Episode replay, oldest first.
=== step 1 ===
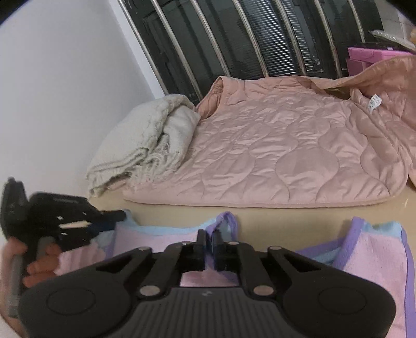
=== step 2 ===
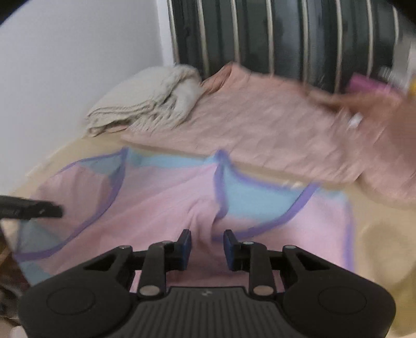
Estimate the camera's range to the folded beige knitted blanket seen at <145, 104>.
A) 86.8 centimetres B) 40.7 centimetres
B
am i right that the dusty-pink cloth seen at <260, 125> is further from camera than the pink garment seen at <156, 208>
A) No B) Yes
B
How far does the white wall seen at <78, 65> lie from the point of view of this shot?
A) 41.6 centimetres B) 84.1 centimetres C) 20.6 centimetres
A
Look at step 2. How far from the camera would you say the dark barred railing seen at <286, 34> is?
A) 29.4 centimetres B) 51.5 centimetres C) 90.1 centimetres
B
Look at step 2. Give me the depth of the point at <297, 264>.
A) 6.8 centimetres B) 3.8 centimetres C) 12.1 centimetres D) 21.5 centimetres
A
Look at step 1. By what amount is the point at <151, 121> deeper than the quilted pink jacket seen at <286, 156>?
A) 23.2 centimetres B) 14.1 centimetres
B
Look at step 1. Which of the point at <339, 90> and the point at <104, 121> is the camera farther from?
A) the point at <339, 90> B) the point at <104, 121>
B
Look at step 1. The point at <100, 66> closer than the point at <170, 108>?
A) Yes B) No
B
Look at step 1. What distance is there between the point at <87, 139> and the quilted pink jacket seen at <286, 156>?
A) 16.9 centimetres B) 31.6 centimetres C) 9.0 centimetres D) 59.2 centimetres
D
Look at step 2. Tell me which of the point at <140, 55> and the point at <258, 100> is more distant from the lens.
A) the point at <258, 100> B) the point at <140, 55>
B
